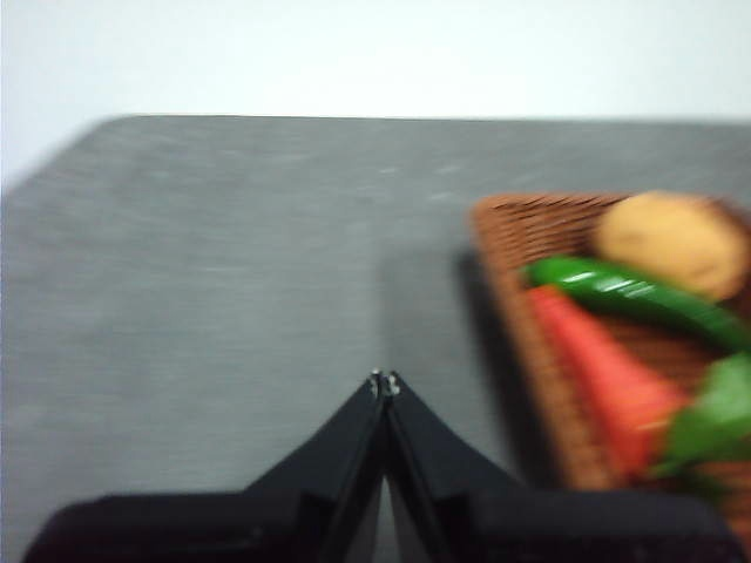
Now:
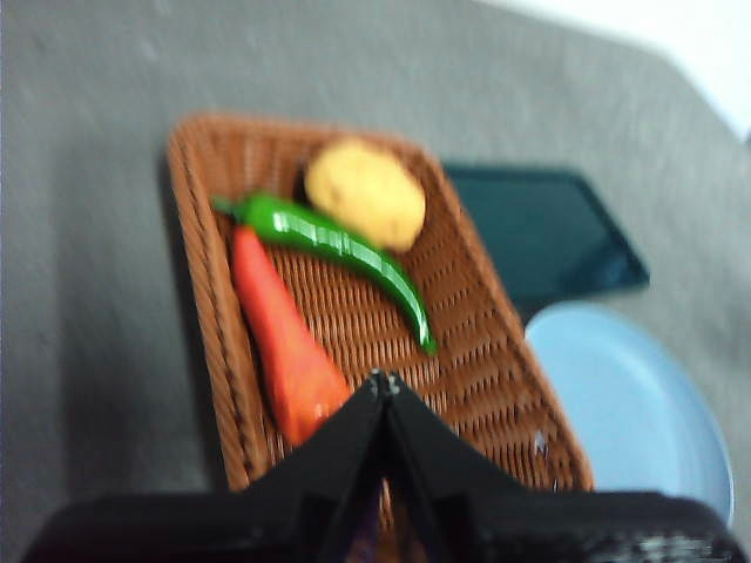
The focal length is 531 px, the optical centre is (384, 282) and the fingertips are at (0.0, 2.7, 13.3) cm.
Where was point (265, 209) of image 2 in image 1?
[562, 262]
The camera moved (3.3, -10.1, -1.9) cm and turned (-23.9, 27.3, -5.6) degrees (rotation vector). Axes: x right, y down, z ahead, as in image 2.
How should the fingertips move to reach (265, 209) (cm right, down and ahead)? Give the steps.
Same point in image 1: (562, 262)
Lens distortion: small
With the camera's turn undone = (562, 262) rotated by (23.9, -27.3, 5.6) degrees = (316, 31)
Shift in y = 31 − 209 = -178 px
Pixels from centre = 31 − 282 = -251 px
Depth = (focal length × move down − pixels from centre × move ahead) / shift = (531 × (-10.1) − (-251) × (-1.9)) / (-178) = (-5363.1 − 476.9) / (-178) = -5840 / (-178) = 32.8 cm
Right of the camera = (x − centre x) × depth / focal length = (265 − 384) × 32.8 / 531 = -7.4 cm
Down from the camera = (y − centre y) × depth / focal length = (209 − 282) × 32.8 / 531 = -4.5 cm
Offset = (right, down, depth) − fingertips = (-7.4, -4.5, 32.8) − (0.0, 2.7, 13.3) = (-7.4, -7.2, 19.5) cm
Would closing now pinch that exact spot? no
